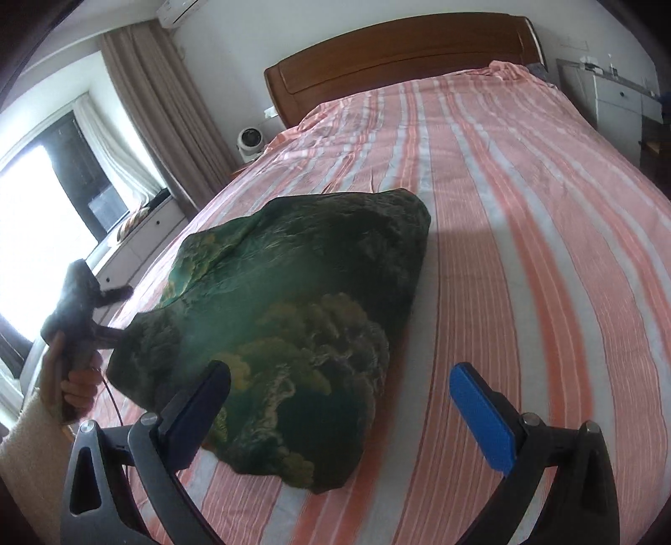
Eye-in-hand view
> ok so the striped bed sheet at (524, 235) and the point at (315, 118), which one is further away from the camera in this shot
The point at (315, 118).
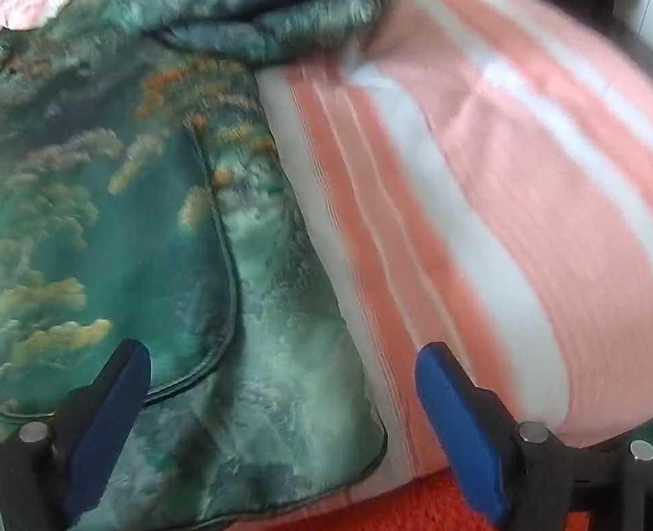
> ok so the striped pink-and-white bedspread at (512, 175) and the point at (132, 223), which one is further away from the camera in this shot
The striped pink-and-white bedspread at (512, 175).
